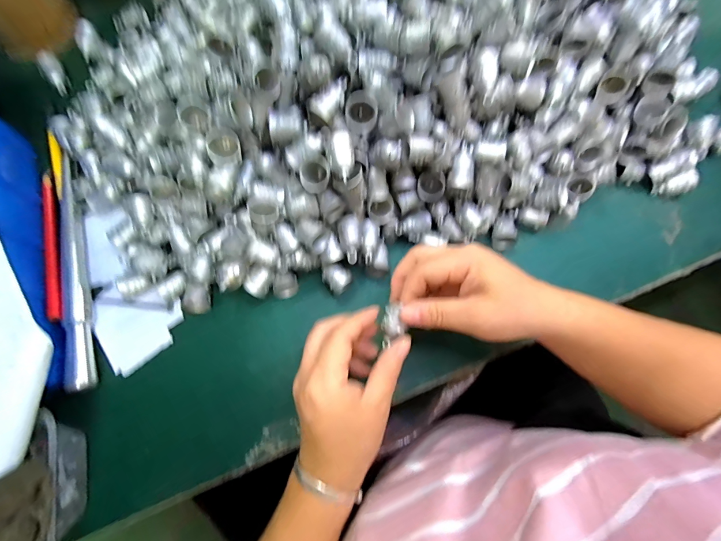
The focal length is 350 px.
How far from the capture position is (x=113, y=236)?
332 mm

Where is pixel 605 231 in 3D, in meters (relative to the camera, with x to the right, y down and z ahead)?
(0.255, -0.041, 0.369)

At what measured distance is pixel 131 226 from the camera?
34.2 centimetres

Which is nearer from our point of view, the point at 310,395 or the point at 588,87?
the point at 310,395

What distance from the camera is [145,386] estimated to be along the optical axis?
0.327 metres

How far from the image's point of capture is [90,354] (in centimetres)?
31.7

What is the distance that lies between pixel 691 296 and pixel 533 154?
101.0cm

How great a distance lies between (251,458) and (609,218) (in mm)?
422

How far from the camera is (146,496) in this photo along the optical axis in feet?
0.961

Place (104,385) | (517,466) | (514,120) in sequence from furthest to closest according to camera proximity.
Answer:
(514,120) → (104,385) → (517,466)

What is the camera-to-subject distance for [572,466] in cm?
21.3

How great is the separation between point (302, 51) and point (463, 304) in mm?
239

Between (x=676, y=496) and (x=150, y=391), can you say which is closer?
(x=676, y=496)

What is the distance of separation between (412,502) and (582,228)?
1.007ft

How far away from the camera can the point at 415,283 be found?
26.9 centimetres

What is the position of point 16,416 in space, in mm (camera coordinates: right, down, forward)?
(-234, 99, 241)

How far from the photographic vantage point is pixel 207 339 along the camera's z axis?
0.339 m

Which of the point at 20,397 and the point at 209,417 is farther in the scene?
the point at 209,417

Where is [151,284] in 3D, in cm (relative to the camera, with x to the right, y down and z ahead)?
(-19.9, 1.4, 33.8)

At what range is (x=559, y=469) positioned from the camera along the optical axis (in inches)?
8.50

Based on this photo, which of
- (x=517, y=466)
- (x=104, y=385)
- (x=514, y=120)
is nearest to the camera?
(x=517, y=466)

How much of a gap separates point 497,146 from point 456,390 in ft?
1.005

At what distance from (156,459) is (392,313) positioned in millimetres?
244
